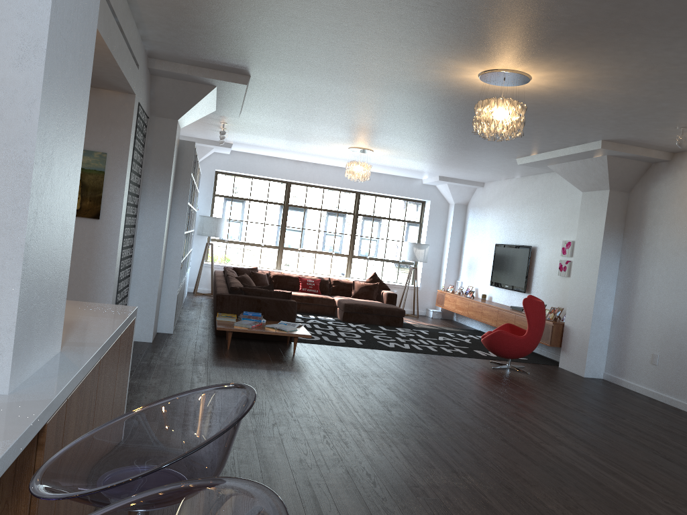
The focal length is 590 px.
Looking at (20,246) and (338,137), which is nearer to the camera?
(20,246)

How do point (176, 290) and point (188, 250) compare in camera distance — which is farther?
point (188, 250)

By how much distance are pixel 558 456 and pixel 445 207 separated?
9204 millimetres

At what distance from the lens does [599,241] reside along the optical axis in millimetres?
8035

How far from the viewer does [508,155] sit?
8.89 meters

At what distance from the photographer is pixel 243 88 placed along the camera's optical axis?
6.36 metres

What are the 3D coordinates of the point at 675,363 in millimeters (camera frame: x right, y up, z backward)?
(3850, -1234, -6904)

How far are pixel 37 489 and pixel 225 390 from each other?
0.48 metres

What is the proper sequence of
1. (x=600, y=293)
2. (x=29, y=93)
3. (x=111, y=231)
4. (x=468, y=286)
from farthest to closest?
(x=468, y=286) > (x=600, y=293) > (x=111, y=231) > (x=29, y=93)

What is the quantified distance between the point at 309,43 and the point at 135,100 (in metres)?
1.75

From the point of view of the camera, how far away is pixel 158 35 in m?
5.16

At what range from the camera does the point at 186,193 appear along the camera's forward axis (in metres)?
7.40

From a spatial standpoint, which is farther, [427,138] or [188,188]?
[427,138]

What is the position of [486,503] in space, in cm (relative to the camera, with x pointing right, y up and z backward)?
(83, -143, -347)

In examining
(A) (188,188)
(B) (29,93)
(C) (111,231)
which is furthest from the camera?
(A) (188,188)

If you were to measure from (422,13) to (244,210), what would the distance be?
9.12 meters

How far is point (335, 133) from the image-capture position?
880 cm

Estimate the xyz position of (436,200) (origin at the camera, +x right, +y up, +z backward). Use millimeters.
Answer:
(2068, 1276, -13240)

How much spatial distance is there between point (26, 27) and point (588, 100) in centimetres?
506

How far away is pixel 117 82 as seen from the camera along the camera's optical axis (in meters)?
5.00

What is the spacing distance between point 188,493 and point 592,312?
787 centimetres

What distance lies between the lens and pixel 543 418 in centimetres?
556

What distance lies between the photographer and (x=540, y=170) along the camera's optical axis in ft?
32.5
